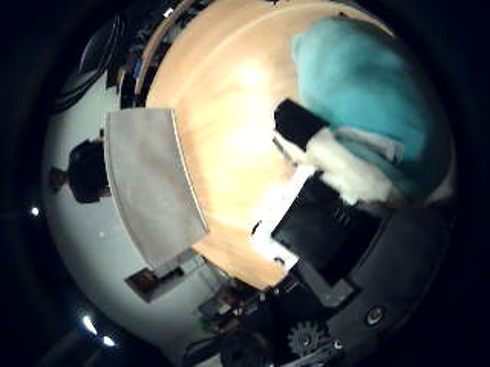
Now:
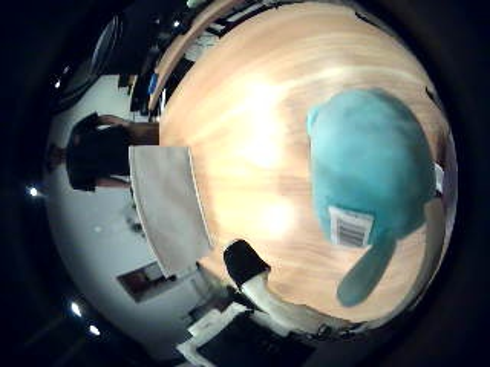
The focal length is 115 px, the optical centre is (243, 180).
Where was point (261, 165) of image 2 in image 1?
[257, 81]
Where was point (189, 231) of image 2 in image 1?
[173, 206]
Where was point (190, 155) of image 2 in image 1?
[173, 116]
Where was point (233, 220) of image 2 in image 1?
[227, 179]
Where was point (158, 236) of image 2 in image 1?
[133, 211]
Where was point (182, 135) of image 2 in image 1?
[165, 98]
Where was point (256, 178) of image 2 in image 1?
[252, 99]
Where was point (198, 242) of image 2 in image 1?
[187, 221]
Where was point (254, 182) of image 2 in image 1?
[251, 106]
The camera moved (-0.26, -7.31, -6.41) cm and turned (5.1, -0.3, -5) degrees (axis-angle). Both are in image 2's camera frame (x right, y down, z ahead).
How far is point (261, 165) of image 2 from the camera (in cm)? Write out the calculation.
Match in image 1: (257, 81)
Lens distortion: too large to triangulate
Depth ≈ 17.2 cm
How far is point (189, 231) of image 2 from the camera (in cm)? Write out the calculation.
Match in image 1: (173, 206)
Lens distortion: too large to triangulate
Depth ≈ 26.4 cm
